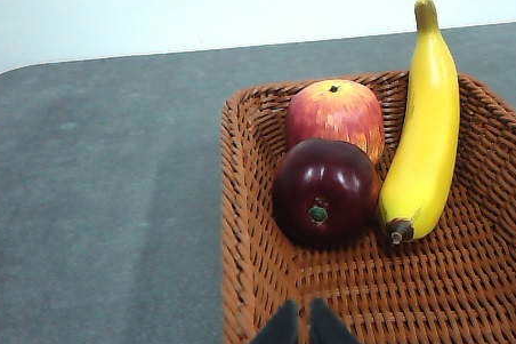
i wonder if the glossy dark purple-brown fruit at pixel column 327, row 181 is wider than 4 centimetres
yes
